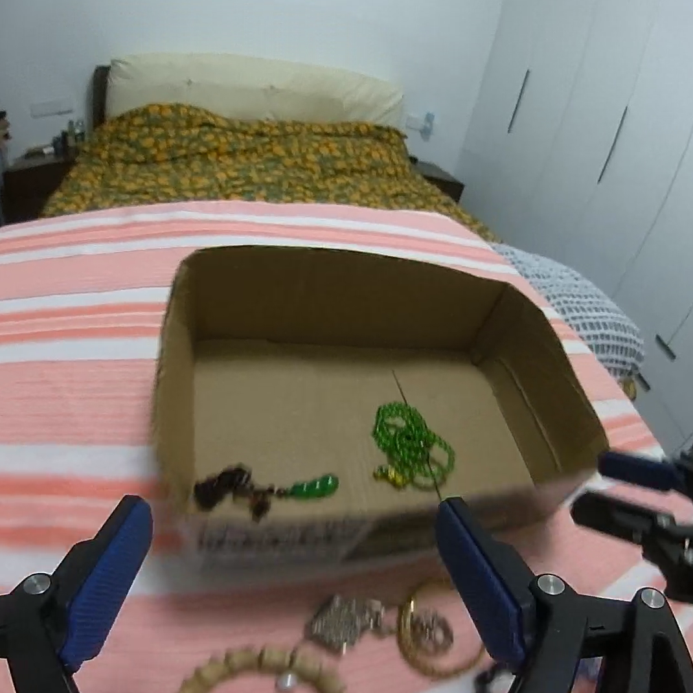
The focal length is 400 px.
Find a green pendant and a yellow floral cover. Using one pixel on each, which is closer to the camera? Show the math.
Green pendant: at (325, 486), depth ≈ 23.7 cm
Yellow floral cover: at (156, 153), depth ≈ 136.3 cm
Compare the depths: 23.7 < 136.3
Closer to the camera: green pendant
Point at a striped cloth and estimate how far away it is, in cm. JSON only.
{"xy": [1, 439], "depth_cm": 21.6}
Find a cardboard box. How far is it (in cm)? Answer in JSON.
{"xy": [285, 348], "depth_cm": 31.3}
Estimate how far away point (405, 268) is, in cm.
28.3
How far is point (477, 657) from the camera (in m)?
0.173
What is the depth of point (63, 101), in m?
1.315
